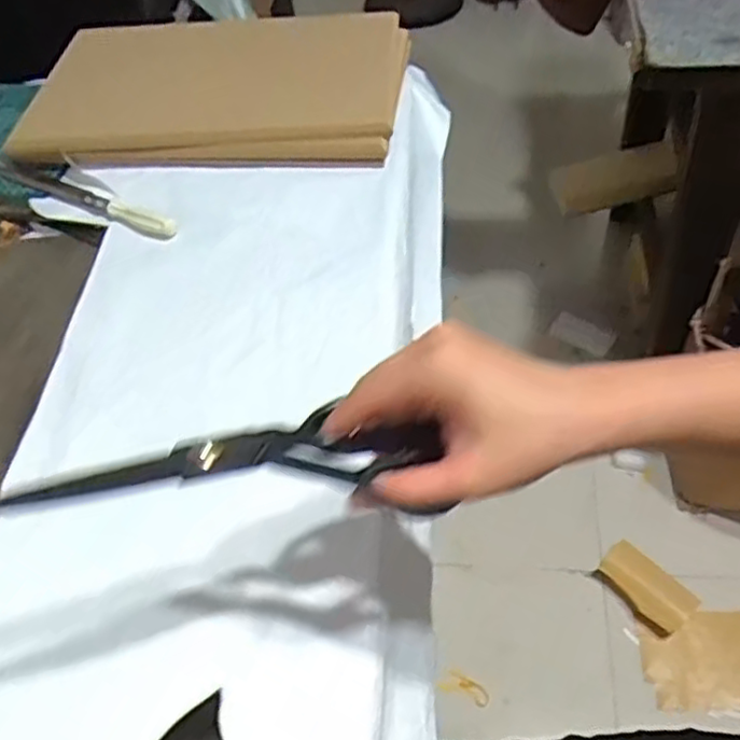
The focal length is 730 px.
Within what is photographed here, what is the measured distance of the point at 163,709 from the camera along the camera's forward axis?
1.422 feet

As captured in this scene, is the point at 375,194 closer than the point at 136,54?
Yes

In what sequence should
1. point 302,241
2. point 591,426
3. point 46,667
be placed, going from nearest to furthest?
point 591,426
point 46,667
point 302,241

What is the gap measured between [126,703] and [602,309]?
1.487 meters

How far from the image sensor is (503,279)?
1604 millimetres

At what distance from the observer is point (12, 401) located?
0.589m

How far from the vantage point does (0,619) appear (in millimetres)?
451

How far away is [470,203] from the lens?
1812 millimetres

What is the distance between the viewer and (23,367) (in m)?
0.611

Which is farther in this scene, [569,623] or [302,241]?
[569,623]

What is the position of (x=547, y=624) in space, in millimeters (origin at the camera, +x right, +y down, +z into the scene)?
(273, 389, 1108)

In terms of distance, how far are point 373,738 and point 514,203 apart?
1599mm

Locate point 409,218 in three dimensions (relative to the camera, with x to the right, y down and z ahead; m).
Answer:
(0.040, -0.150, 0.710)

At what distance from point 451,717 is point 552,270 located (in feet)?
3.356

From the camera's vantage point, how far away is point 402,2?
2569 mm

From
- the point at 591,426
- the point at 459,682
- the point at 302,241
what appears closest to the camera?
the point at 591,426

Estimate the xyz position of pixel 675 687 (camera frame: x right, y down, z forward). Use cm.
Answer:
(44.2, 45.8, 103.6)

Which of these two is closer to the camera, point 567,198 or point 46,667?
point 46,667

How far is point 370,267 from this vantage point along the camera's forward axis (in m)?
0.674

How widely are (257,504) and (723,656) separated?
899mm

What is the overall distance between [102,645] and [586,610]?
858 millimetres

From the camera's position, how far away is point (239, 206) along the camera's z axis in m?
0.702

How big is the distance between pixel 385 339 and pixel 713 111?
558 mm
